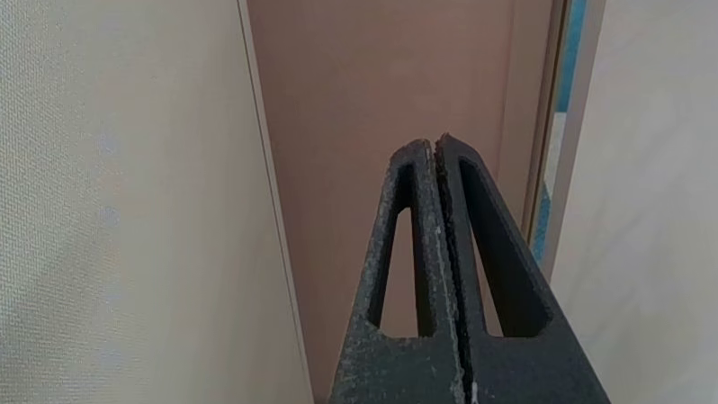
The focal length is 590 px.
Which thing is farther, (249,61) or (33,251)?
(249,61)

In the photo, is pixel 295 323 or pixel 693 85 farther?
pixel 295 323

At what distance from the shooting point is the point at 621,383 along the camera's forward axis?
75.6 cm

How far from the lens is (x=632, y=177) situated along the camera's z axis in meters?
0.560

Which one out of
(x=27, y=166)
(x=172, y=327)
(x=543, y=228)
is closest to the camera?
(x=27, y=166)

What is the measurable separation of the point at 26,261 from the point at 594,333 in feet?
2.091

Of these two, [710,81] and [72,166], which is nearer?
[72,166]

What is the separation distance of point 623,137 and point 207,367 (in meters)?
0.414

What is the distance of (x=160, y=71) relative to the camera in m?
0.364

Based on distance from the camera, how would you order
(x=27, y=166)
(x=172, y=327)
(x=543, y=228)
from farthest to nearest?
(x=543, y=228) → (x=172, y=327) → (x=27, y=166)

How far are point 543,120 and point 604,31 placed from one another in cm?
12.6

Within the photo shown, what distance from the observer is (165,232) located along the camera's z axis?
14.47 inches

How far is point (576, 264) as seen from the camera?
63.3 centimetres

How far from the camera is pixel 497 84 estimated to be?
616 mm

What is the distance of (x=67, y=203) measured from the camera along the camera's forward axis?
26.9cm

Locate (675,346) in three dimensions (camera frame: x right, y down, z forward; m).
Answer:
(0.392, 0.179, 0.706)

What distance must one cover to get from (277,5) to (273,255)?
259 mm

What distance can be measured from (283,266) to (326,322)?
20.6 cm

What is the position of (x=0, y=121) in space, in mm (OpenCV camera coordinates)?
(-137, -31, 228)

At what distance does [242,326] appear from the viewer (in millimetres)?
520

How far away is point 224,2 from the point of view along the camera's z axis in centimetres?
48.3

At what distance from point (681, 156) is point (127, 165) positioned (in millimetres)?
488

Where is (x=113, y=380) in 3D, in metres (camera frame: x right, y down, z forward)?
(-0.125, 0.091, 0.306)
